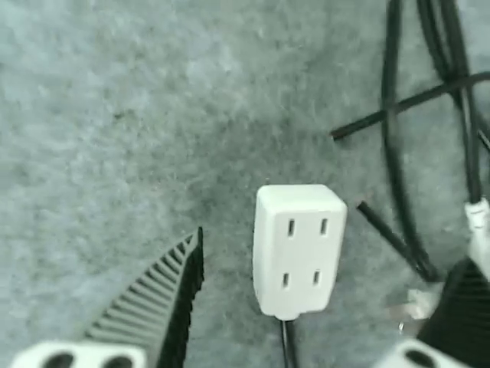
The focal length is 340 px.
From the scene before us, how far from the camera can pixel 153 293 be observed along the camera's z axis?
9.1 centimetres

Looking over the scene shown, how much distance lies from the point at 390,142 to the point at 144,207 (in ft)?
0.345

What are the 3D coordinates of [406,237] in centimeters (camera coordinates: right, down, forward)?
(7.3, 2.4, 15.5)

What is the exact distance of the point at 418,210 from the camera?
15.4 cm

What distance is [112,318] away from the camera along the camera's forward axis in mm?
83

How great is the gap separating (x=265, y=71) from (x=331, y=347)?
125 millimetres

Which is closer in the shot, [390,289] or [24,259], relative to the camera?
[24,259]

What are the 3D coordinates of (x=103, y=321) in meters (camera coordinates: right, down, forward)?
(-0.033, 0.032, 0.081)

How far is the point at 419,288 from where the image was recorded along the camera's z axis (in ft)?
0.524

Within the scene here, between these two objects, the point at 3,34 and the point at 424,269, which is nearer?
the point at 3,34

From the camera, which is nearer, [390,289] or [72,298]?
[72,298]

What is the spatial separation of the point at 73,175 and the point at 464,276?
0.132 m

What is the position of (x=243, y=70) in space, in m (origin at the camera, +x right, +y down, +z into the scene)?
(0.000, -0.044, 0.133)

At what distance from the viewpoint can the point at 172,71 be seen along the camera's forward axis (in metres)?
0.129

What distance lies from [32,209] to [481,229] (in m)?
0.191

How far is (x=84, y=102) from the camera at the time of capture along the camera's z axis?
126mm

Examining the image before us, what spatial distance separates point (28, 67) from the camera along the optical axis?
0.122 meters

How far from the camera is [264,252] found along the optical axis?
0.408 ft

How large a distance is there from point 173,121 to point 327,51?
0.217 feet

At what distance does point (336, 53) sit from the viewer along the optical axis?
0.137m

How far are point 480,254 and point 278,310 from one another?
10.2cm
